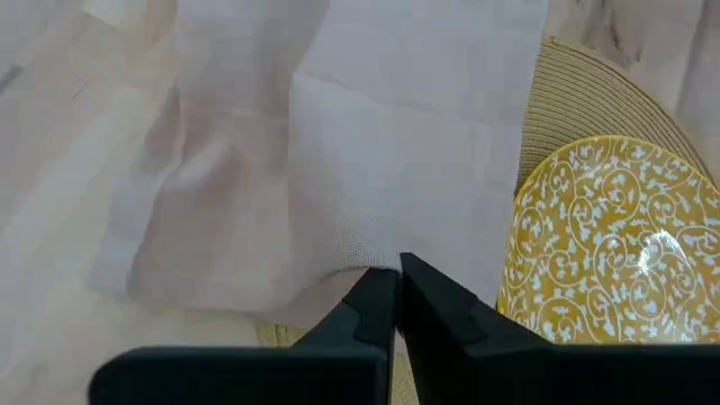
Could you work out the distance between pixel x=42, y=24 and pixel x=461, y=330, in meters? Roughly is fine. 0.27 meters
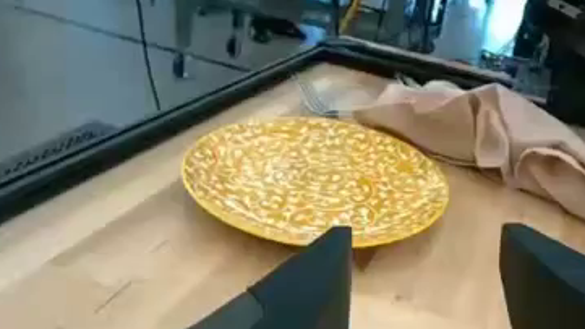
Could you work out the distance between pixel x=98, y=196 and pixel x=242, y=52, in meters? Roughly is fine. 3.08 meters
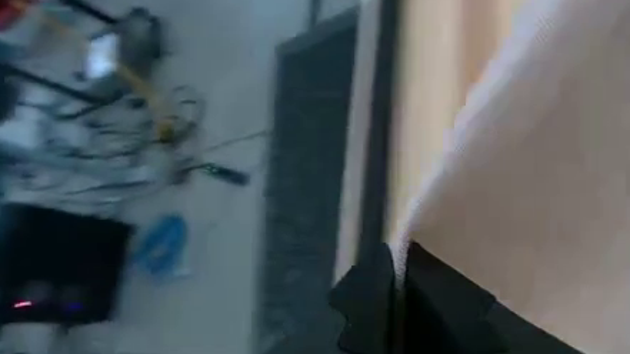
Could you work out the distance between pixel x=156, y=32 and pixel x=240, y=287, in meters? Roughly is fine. 1.74 meters
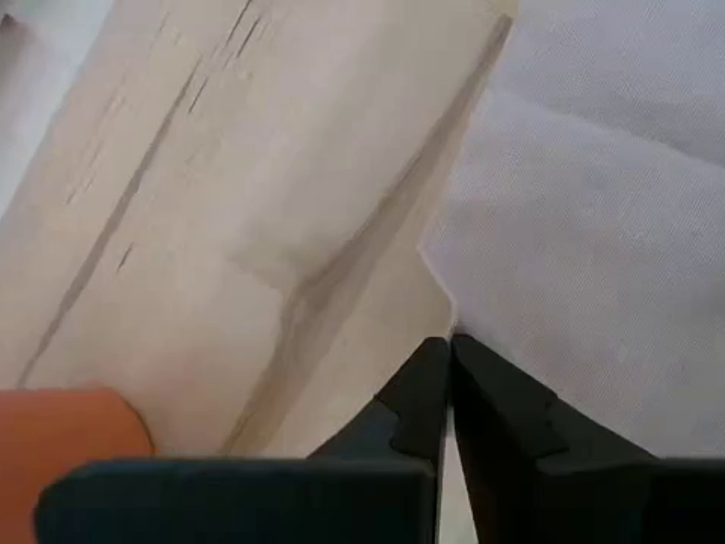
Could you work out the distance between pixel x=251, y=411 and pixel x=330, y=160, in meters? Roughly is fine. 0.09 meters
